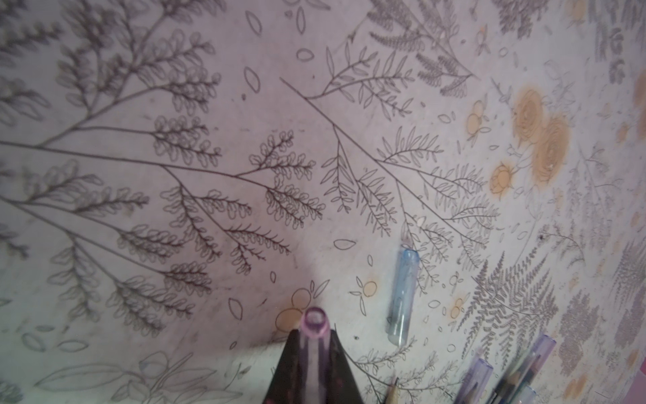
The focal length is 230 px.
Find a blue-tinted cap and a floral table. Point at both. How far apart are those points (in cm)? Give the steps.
Blue-tinted cap: pixel (401, 294), depth ≈ 11.4 cm
Floral table: pixel (175, 105), depth ≈ 6.4 cm
Gap across the image ≈ 10.8 cm
Depth gap = 11.4 - 6.4 = 5.0 cm
Distance = √(gap across the image² + depth gap²) = √(10.8² + 5.0²) = 11.9 cm
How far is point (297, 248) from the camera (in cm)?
8.9
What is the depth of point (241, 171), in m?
0.075
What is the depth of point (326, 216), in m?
0.091
